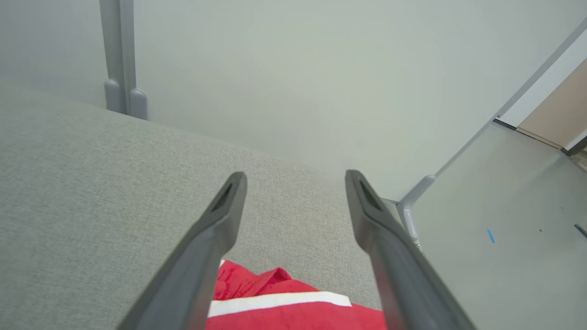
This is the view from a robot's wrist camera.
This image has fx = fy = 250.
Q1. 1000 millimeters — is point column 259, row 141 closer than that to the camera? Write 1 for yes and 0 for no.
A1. 1

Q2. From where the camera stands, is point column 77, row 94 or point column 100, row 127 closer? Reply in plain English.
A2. point column 100, row 127

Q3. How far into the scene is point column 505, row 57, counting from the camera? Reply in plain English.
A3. The camera is 623 millimeters from point column 505, row 57.

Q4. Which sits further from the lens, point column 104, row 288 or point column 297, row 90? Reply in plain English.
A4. point column 297, row 90

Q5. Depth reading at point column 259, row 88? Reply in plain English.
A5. About 653 millimeters from the camera.

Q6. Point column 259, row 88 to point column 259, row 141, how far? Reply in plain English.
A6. It's about 182 millimeters.

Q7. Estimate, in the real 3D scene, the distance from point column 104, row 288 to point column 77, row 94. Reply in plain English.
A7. About 685 millimeters, straight-line.

